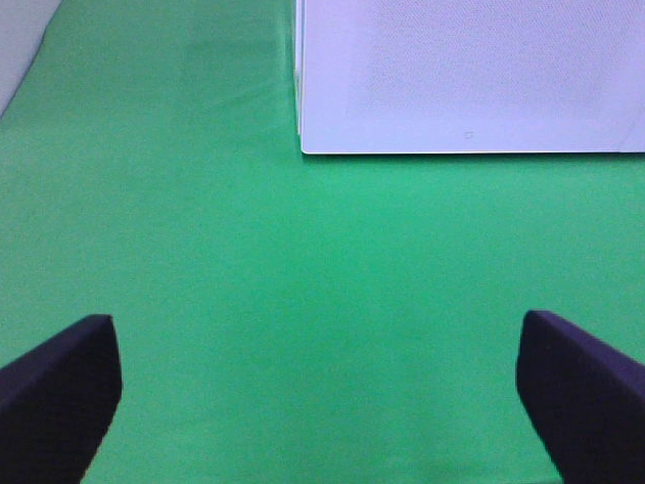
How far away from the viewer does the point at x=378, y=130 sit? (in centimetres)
49.4

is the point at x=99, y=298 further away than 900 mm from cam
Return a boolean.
False

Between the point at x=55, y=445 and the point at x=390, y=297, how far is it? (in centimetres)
35.0

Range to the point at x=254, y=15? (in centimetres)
72.6

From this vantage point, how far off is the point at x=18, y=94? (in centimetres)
60.3

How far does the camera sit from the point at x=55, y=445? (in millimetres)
95

